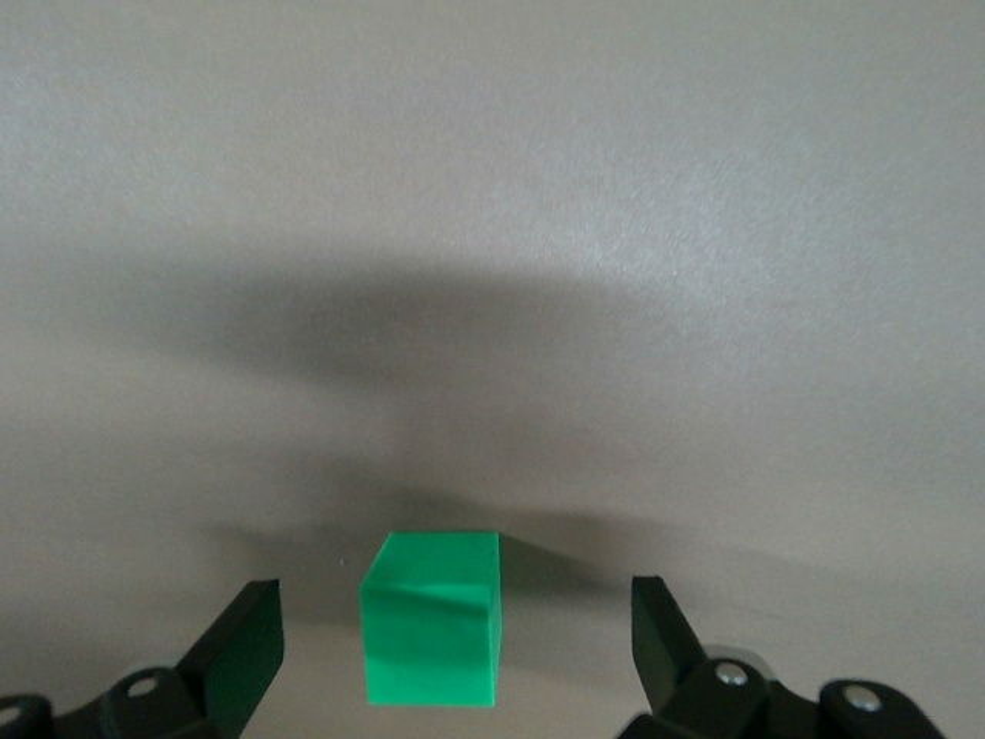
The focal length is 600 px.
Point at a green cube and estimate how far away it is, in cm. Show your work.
Location: (428, 593)
Opposite edges: (430, 533), (430, 704)
Apparent size = 704 - 533 = 171 px
True size ≈ 4.4 cm
Depth = focal length × true size / apparent size = 600 × 4.4 / 171 = 15.4 cm
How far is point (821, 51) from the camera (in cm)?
14.8
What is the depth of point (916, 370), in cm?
15.8
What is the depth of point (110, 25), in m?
0.159
